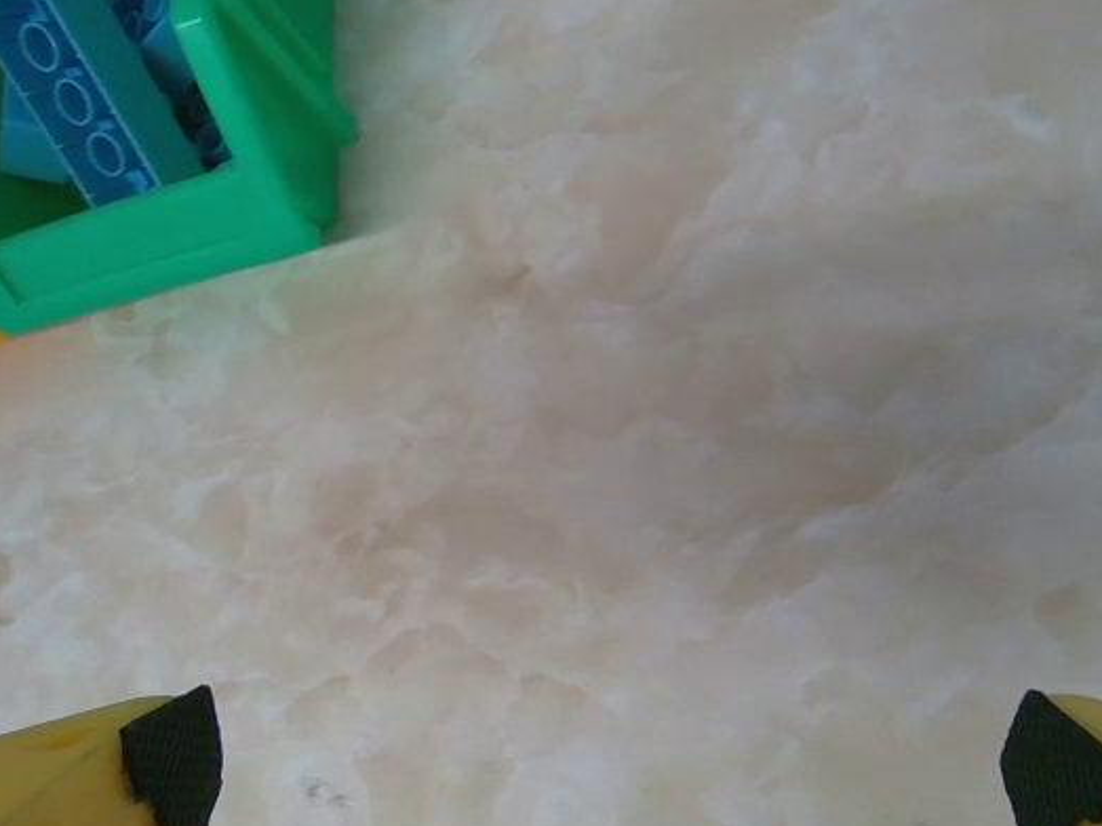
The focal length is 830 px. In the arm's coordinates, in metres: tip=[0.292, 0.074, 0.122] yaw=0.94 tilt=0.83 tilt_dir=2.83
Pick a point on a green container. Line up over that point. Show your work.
Green container: at (38, 260)
Spot straight below the gripper: (760, 721)
Offset right in the image ≈ -0.206 m
Offset up in the image ≈ 0.136 m
Image right, in the arm's axes = (cos(yaw), sin(yaw)) = (cos(0.94), sin(0.94)) = (0.590, 0.808)
Image up, in the arm's axes = (-sin(yaw), cos(yaw)) = (-0.808, 0.590)
Move = offset right * image right + offset up * image up = -0.206 * (0.590, 0.808) + 0.136 * (-0.808, 0.590) = (-0.231, -0.086) m
Target = tip + move = (0.292, 0.074) + (-0.231, -0.086) = (0.061, -0.012) m
Distance to move = sqrt((-0.231)^2 + (-0.086)^2) = 0.246 m
Already lined up (within 0.02 m)? 0.246 >= 0.02, so no
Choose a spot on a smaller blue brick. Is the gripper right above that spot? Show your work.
Smaller blue brick: at (47, 26)
Spot straight below the gripper: (760, 721)
Offset right in the image ≈ -0.175 m
Offset up in the image ≈ 0.188 m
Image right, in the arm's axes = (cos(yaw), sin(yaw)) = (cos(0.94), sin(0.94)) = (0.590, 0.808)
Image up, in the arm's axes = (-sin(yaw), cos(yaw)) = (-0.808, 0.590)
Move = offset right * image right + offset up * image up = -0.175 * (0.590, 0.808) + 0.188 * (-0.808, 0.590) = (-0.255, -0.030) m
Target = tip + move = (0.292, 0.074) + (-0.255, -0.030) = (0.037, 0.044) m
Distance to move = sqrt((-0.255)^2 + (-0.030)^2) = 0.257 m
Lined up (within 0.02 m)? 0.257 >= 0.02, so no
